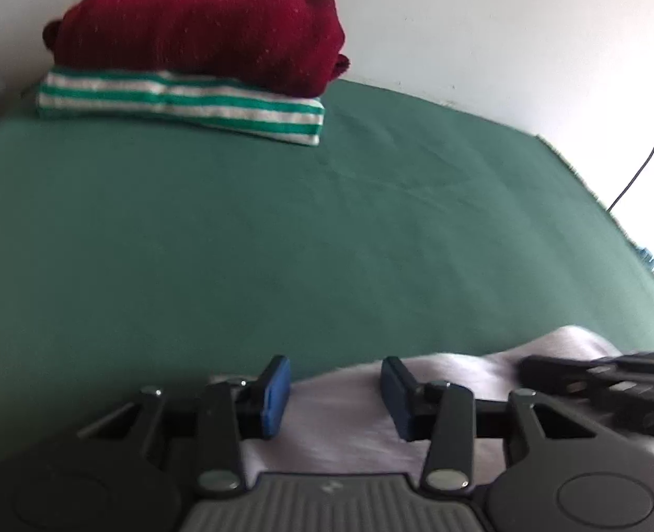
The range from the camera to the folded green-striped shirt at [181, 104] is 27.9 centimetres.
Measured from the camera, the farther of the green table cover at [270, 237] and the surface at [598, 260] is the surface at [598, 260].
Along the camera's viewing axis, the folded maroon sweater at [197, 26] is 24.5 centimetres out.
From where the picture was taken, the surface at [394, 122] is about 41.7 centimetres away.
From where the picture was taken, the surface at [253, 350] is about 17.6 centimetres away.
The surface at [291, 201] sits 26.1 centimetres from the camera.
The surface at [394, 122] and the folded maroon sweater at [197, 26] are 24.8 centimetres apart.
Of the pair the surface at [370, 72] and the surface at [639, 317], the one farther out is the surface at [370, 72].
